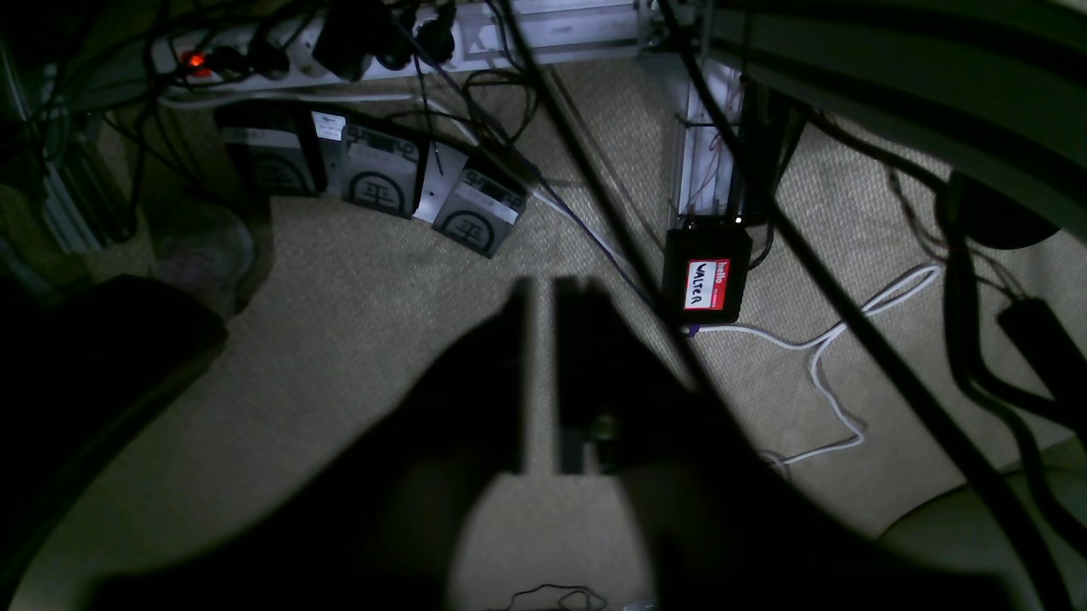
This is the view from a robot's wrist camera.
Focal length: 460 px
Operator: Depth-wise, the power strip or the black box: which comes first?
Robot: The power strip.
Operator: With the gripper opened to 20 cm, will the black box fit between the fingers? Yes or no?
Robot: Yes.
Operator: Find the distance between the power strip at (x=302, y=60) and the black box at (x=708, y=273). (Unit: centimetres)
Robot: Approximately 49.2 cm.
